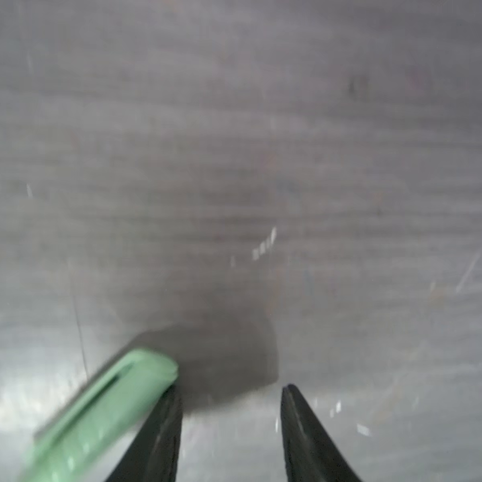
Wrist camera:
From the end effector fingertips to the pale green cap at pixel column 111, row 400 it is 40 mm.
